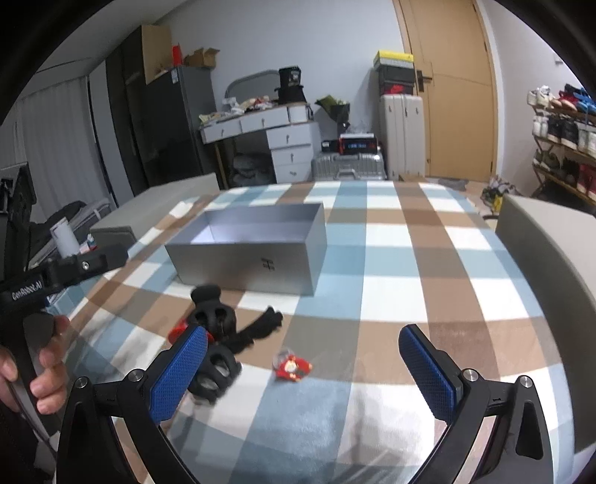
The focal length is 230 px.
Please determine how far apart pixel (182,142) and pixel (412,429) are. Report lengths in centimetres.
around 227.8cm
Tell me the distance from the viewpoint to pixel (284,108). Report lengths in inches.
around 55.0in
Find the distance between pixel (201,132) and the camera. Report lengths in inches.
around 64.7in
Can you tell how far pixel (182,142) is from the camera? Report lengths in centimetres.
around 167.0cm
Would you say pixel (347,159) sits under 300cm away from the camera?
yes
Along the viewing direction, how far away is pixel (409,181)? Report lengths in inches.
around 50.2in
